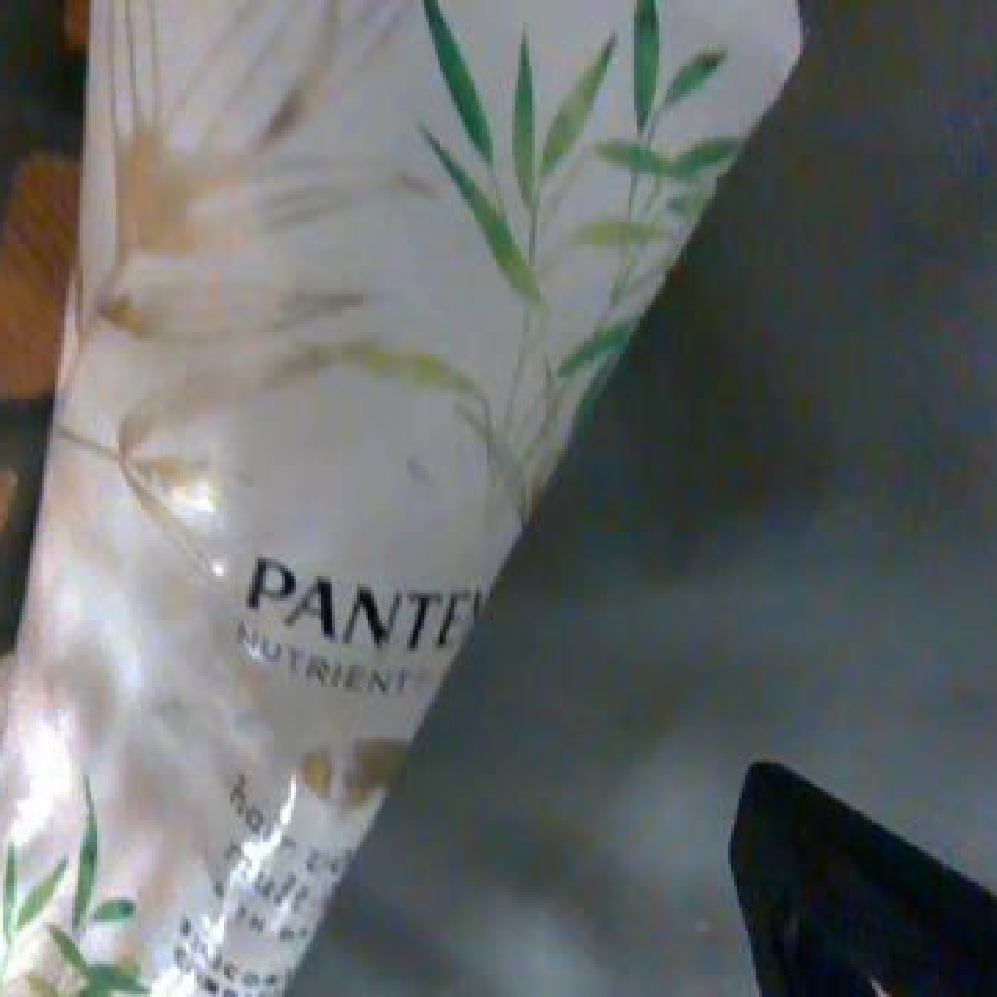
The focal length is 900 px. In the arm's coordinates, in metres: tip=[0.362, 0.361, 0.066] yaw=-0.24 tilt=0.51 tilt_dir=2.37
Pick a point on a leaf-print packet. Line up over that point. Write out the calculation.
Leaf-print packet: pixel (402, 178)
Going straight down, the gripper lands at: (358, 818)
Error right in the image ~ 0.007 m
Error up in the image ~ 0.063 m
Image right, in the arm's axes = (cos(yaw), sin(yaw)) = (cos(-0.24), sin(-0.24)) = (0.971, -0.238)
Image up, in the arm's axes = (-sin(yaw), cos(yaw)) = (0.238, 0.971)
Move = error right * image right + error up * image up = 0.007 * (0.971, -0.238) + 0.063 * (0.238, 0.971) = (0.022, 0.060) m
New position = tip + move = (0.362, 0.361) + (0.022, 0.060) = (0.384, 0.421) m
Distance to move = sqrt(0.022**2 + 0.060**2) = 0.064 m
Already lined up (within 0.02 m)? 0.064 >= 0.02, so no
